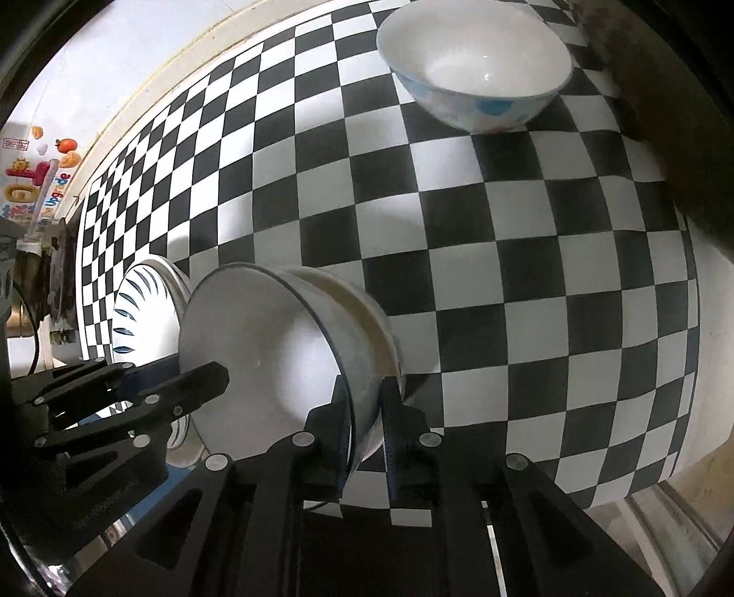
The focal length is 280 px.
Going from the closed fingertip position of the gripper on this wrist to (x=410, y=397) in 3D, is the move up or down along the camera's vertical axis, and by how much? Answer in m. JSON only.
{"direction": "down", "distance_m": 0.024}

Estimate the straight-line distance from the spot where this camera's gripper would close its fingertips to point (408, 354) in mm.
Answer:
67

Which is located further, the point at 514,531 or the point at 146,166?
the point at 146,166

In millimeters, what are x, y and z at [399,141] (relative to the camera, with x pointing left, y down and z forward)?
(-24, -126, 181)

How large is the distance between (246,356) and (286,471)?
0.382 feet

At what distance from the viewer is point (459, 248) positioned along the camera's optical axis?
17.6 cm

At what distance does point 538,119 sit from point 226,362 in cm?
28.3

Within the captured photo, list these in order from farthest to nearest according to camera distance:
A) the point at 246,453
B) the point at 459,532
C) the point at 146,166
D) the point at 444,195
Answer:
the point at 146,166 > the point at 444,195 > the point at 246,453 > the point at 459,532

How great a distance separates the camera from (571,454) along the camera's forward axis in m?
0.157

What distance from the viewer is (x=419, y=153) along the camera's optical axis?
17.7 centimetres

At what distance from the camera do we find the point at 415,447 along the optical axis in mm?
76

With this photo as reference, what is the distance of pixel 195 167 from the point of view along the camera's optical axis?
0.244 m

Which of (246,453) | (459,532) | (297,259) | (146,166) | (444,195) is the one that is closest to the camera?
(459,532)

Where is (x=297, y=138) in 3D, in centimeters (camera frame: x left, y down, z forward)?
(5.9, -14.8, 20.5)

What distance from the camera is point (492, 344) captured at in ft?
0.570

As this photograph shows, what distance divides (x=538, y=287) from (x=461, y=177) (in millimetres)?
90

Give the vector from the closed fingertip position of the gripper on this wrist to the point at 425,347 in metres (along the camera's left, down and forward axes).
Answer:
(-0.038, -0.012, 0.057)

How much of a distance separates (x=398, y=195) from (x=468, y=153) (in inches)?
2.38

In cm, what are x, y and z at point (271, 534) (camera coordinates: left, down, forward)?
(2.0, 4.6, 4.3)

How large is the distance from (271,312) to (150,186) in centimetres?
31.9

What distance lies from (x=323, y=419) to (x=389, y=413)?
0.077 ft

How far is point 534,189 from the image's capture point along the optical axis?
0.156 meters

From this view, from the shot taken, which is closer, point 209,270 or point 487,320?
point 487,320

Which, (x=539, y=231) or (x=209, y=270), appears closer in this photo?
(x=539, y=231)

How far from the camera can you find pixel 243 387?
0.166 meters

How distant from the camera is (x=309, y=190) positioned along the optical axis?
0.204 metres

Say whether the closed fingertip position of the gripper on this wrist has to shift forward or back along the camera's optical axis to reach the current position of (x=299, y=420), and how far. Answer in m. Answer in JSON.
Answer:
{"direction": "forward", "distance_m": 0.037}
